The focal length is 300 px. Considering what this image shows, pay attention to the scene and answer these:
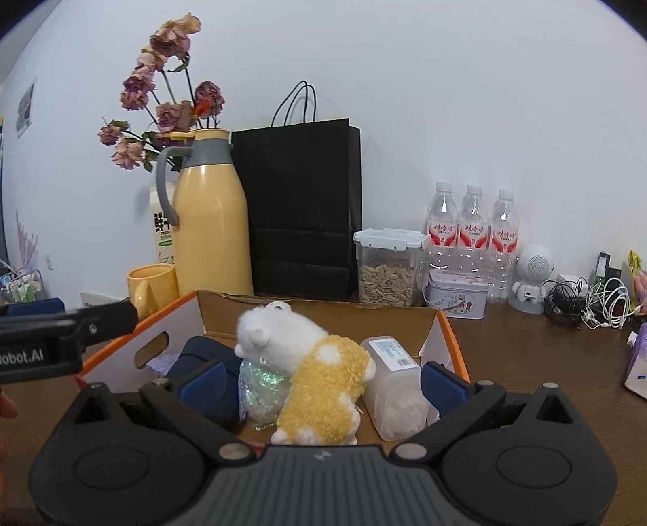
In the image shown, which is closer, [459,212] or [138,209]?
[459,212]

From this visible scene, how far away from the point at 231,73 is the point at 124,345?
0.669 metres

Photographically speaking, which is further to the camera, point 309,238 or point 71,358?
point 309,238

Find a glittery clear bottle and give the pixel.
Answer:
[263,384]

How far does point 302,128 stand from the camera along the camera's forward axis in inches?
18.93

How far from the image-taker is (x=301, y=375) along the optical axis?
22.5cm

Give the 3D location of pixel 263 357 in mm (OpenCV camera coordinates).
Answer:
(-49, 53, 238)

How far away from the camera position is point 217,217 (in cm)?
45.0

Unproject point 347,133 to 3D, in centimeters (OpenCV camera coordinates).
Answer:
(3.8, -26.3, 45.1)

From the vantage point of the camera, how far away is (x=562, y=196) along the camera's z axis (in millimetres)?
459

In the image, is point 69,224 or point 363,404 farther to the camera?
point 69,224

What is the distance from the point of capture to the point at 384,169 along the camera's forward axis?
56.6cm

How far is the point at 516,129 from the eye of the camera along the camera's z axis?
448mm

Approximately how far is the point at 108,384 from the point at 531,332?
603 millimetres

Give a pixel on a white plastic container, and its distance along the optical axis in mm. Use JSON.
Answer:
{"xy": [394, 380], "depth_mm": 229}

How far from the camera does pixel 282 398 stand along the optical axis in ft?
0.802

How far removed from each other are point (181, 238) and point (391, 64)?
532 millimetres

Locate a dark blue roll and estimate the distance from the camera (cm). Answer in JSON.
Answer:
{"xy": [198, 352], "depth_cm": 28.3}

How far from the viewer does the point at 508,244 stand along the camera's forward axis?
48.7 cm

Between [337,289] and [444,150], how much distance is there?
351mm
